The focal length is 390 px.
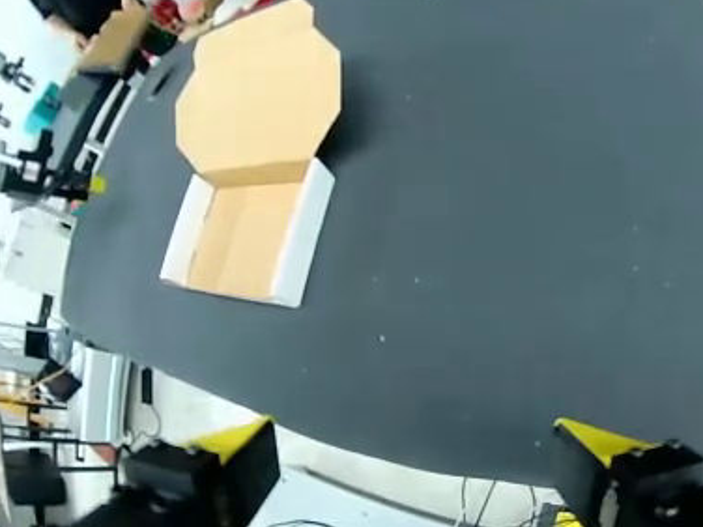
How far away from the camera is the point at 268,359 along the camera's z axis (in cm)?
38.3

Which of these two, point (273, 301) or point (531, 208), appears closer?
point (531, 208)

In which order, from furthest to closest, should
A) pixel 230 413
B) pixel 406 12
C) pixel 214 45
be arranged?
1. pixel 230 413
2. pixel 406 12
3. pixel 214 45

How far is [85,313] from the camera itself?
0.632m

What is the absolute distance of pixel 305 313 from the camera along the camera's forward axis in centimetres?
37.7

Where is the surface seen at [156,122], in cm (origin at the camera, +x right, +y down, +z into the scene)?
(-41.6, -29.0, 70.7)

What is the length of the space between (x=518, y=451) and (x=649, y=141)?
0.965 feet

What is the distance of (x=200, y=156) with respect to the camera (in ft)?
1.514

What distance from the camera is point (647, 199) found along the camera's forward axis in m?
0.255

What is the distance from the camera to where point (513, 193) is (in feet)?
1.033

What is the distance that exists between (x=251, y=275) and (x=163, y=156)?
1.220 ft

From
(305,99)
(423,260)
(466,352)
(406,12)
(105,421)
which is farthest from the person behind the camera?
(105,421)

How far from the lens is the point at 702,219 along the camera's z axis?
22.6 centimetres

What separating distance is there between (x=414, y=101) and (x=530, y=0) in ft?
0.716

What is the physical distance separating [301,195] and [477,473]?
29.2cm

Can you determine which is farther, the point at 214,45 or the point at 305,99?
the point at 214,45

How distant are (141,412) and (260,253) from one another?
1.679m

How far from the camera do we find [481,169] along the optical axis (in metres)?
0.336

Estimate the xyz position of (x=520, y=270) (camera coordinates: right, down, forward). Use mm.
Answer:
(135, 5, 292)

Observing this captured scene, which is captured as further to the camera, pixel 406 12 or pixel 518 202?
pixel 406 12

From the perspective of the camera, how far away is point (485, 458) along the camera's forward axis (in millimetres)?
261

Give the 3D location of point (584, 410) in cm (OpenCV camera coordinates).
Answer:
(16.8, 10.9, 23.6)

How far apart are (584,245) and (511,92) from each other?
0.588 feet
